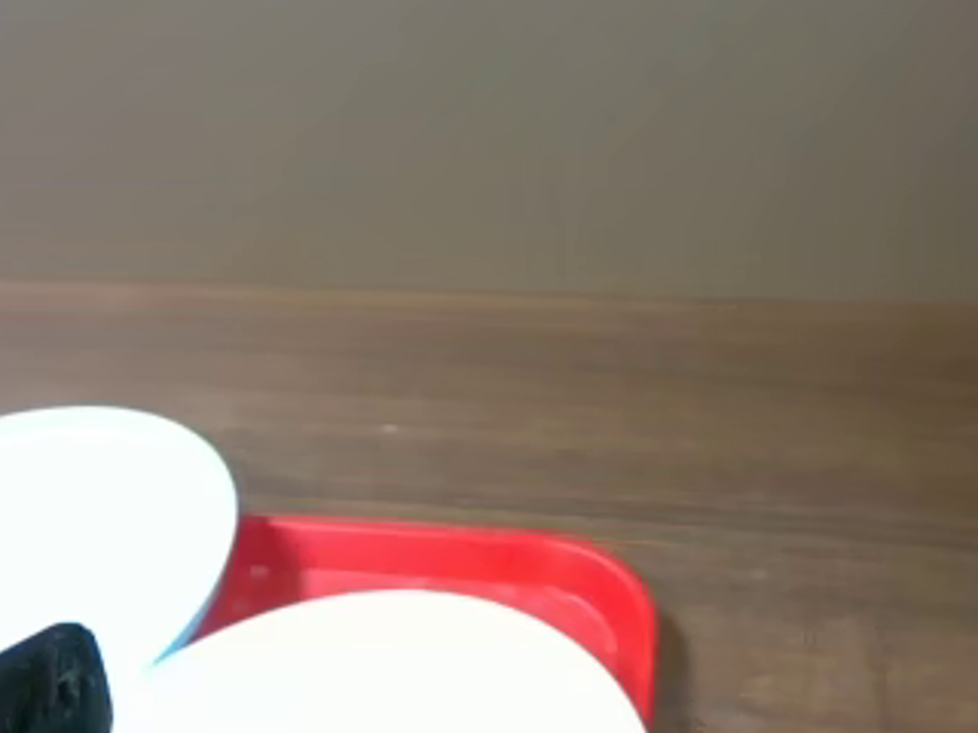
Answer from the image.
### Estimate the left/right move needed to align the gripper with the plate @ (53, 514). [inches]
8.7 in to the left

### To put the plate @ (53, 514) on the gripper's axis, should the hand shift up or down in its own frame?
down

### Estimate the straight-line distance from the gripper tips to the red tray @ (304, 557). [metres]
0.326 m

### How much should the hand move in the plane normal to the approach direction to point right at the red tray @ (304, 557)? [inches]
4.5 in to the left, then 7.2 in down

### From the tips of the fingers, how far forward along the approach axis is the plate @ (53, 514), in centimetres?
26.1 cm

